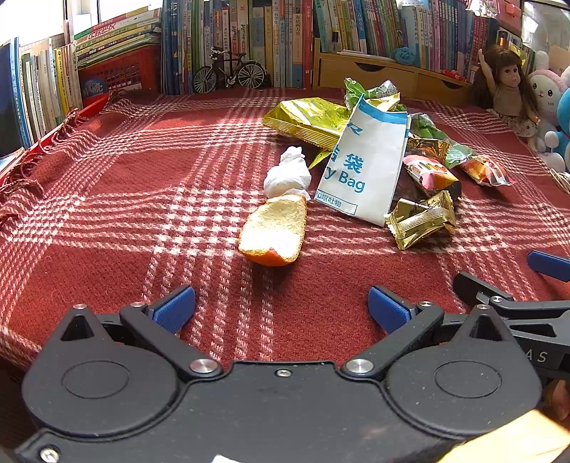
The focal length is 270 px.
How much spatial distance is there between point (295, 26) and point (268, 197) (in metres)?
0.510

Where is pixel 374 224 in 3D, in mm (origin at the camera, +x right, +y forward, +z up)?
(70, 196, 0)

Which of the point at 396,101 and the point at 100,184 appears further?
the point at 396,101

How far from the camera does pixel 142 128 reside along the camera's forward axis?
13.55 inches

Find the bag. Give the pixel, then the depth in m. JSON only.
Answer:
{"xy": [367, 167], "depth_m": 0.211}

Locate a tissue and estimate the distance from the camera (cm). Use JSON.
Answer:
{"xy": [288, 174], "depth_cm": 19.5}

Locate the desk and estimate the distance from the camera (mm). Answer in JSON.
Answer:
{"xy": [106, 199], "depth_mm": 213}

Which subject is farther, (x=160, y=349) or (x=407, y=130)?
(x=407, y=130)

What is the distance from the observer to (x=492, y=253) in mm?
169

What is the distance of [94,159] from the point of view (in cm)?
28.0

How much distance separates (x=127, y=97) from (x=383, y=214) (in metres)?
0.549

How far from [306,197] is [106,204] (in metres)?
0.181

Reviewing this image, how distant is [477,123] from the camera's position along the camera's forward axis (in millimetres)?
438

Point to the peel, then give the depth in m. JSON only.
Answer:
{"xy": [274, 231], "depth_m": 0.177}

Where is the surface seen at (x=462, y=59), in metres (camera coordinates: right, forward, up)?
(0.485, 0.491, 0.448)

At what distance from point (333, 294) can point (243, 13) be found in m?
0.608

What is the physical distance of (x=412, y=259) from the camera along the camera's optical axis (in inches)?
6.63

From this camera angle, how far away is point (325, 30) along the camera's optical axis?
489mm

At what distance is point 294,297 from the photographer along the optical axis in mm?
148

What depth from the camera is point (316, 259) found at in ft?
0.554

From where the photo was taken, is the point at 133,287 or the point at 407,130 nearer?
the point at 133,287
